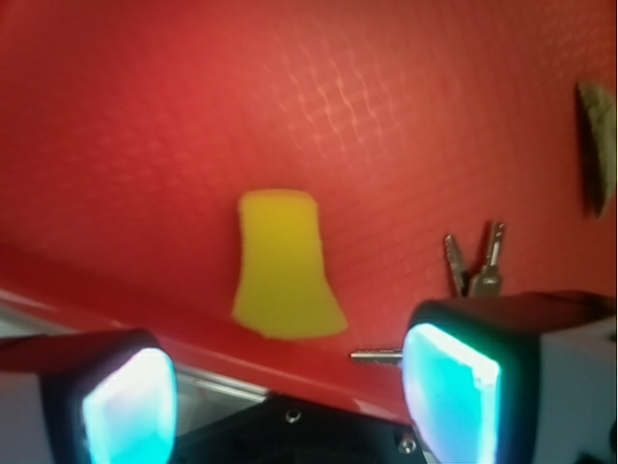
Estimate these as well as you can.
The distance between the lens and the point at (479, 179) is 5 inches.
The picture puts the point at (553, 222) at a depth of 6 inches.
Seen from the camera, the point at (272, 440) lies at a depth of 6 inches.
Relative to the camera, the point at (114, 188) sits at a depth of 5 inches.
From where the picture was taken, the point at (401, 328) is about 6 inches away.
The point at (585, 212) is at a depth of 6 inches.
